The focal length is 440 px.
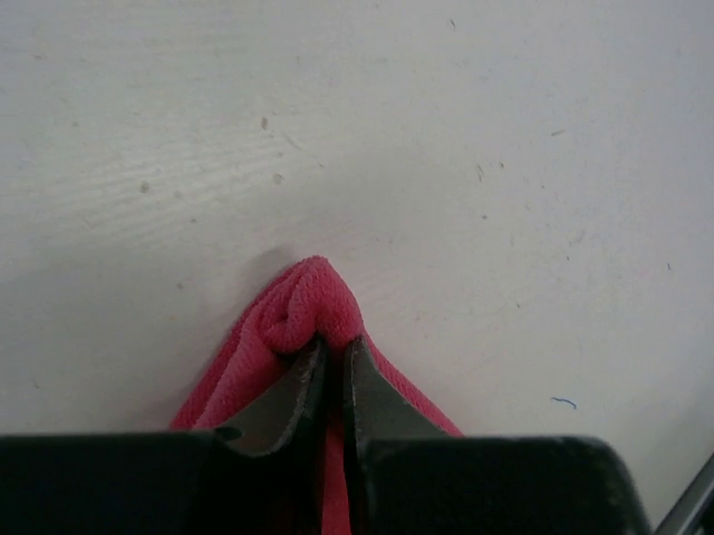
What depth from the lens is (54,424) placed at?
0.12 m

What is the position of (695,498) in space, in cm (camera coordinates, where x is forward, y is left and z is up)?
(31.8, -24.4, -16.8)

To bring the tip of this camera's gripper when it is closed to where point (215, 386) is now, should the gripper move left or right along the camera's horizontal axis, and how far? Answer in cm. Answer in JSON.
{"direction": "left", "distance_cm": 3.7}

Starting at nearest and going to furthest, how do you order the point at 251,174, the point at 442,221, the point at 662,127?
the point at 251,174 < the point at 442,221 < the point at 662,127

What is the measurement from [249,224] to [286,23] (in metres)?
0.07

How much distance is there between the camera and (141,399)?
5.05 inches

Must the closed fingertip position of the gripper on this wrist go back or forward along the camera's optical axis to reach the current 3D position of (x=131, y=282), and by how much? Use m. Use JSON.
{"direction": "back", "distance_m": 0.022}

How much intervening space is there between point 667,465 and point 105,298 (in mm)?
358

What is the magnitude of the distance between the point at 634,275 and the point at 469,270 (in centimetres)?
14.3

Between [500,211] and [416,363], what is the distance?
0.08 metres

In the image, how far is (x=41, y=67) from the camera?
4.50 inches

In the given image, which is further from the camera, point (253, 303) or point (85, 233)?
point (253, 303)

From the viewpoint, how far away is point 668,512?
0.995ft

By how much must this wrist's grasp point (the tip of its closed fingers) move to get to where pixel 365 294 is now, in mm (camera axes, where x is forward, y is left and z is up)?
(19, -9, 15)

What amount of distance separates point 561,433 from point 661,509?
13.8 centimetres

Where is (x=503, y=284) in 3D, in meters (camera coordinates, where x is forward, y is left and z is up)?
(0.208, -0.067, -0.007)

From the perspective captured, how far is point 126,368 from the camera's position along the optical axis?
0.414 ft

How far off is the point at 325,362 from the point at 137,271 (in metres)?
0.06

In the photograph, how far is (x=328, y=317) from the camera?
137 mm

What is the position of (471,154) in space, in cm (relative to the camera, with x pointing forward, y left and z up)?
(19.5, -4.8, 5.3)

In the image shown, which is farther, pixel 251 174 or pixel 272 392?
pixel 251 174

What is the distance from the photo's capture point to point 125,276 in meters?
0.13

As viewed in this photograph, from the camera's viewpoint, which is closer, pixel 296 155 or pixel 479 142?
pixel 296 155

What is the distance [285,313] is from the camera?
136mm

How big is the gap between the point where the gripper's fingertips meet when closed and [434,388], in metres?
0.06

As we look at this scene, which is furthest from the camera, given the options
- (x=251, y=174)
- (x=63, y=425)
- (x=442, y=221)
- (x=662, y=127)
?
(x=662, y=127)

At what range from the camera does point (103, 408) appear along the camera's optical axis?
12.3cm
